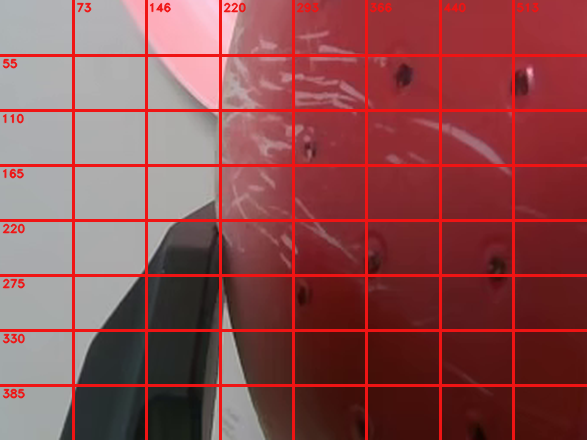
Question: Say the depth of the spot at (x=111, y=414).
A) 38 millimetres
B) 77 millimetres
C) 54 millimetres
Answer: B

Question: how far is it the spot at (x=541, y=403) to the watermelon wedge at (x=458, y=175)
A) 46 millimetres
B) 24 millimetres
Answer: B

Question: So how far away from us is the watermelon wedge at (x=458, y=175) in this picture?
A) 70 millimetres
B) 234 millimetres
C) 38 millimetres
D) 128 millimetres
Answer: A

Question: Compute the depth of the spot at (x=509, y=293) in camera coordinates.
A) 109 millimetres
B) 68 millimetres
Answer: B

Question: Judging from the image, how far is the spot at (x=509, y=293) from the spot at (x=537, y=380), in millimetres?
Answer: 9 millimetres

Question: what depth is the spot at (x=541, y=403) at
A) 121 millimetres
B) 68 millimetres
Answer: B

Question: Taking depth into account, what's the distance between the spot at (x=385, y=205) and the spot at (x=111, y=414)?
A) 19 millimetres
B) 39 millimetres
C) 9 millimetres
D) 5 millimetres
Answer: B

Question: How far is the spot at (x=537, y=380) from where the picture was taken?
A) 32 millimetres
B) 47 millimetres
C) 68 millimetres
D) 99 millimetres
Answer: C

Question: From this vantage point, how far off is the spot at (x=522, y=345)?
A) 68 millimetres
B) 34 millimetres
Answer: A

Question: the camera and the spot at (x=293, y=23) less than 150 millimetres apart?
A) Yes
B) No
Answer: A

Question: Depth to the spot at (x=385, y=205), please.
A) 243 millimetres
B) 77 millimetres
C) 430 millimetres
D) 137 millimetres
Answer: B

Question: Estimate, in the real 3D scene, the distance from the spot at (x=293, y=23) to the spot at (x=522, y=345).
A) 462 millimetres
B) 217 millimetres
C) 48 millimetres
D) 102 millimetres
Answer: C

